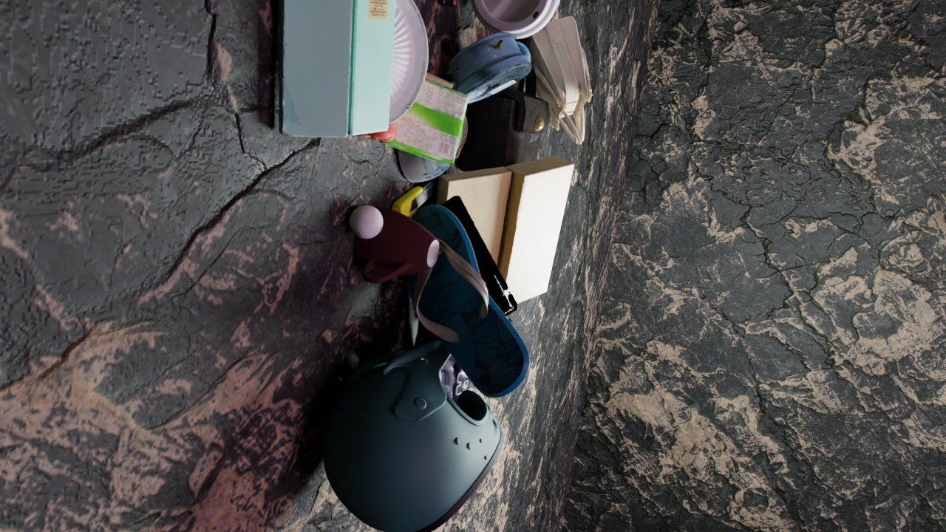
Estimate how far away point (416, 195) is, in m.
0.966
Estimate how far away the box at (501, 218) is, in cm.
110.3
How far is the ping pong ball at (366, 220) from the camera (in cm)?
81.2
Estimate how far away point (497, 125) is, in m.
1.099
